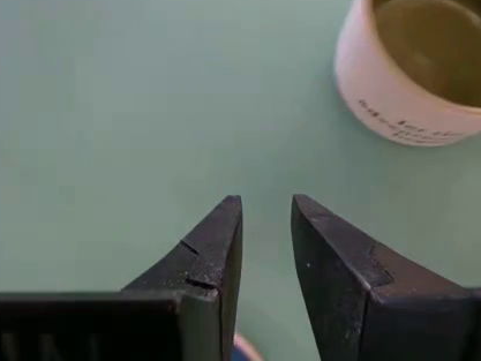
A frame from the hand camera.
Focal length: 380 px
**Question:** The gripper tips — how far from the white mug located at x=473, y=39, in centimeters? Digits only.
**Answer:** 19.6

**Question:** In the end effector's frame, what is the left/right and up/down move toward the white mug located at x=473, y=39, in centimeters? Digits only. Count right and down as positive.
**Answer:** [13.0, -4.2]

